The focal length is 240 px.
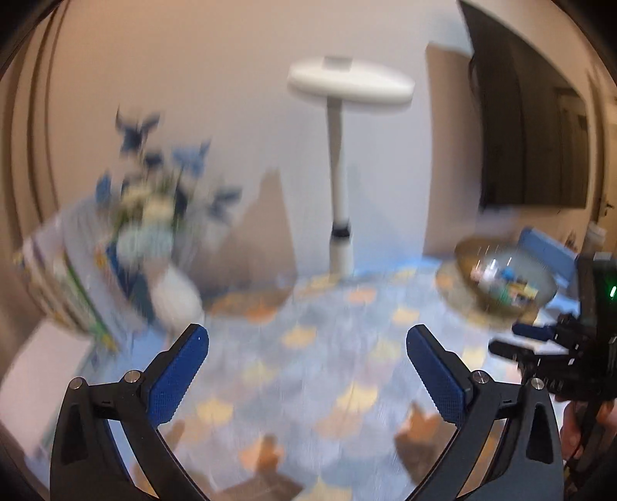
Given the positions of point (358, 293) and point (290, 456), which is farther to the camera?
point (358, 293)

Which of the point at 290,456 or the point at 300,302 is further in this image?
the point at 300,302

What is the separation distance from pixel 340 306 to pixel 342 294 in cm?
3.3

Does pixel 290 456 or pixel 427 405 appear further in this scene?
pixel 427 405

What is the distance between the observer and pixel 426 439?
19.3 cm

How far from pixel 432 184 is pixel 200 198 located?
49.8 cm

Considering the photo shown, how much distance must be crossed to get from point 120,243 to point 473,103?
2.614 feet

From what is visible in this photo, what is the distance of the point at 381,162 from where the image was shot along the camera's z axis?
0.445 m

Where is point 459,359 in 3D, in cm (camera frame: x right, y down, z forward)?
(5.9, 4.0, 7.1)

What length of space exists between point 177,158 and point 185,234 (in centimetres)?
18.1

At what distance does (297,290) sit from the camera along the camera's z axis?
45.2 centimetres

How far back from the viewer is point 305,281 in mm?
464

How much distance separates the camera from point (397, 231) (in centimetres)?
52.3

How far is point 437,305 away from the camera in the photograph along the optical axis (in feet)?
1.308

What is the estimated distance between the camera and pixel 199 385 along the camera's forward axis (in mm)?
289

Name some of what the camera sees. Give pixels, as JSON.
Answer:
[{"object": "dark screen", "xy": [540, 135]}]

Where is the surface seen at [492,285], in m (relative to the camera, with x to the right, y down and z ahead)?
(0.384, 0.059, 0.374)

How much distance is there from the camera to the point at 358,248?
0.528 metres
